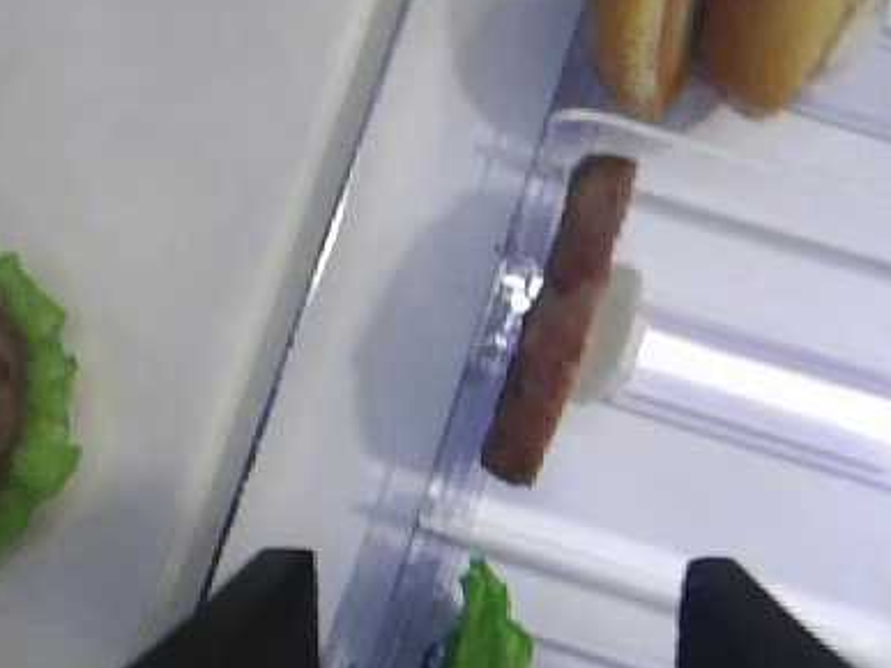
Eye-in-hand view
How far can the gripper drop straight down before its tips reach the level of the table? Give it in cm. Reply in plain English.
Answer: The fingertips are 22.5 cm off the table.
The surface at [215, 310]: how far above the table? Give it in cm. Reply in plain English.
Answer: Relative to the table, the height of the surface at [215, 310] is 0.0 cm.
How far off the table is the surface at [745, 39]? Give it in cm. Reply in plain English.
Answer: Relative to the table, the height of the surface at [745, 39] is 6.6 cm.
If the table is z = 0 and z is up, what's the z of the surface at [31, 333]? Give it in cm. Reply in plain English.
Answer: Measured up from the table, the surface at [31, 333] is at 2.1 cm.
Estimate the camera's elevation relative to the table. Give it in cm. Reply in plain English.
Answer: The camera is 34.8 cm above the table.
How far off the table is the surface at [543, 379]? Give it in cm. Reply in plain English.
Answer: The surface at [543, 379] is 9.5 cm above the table.
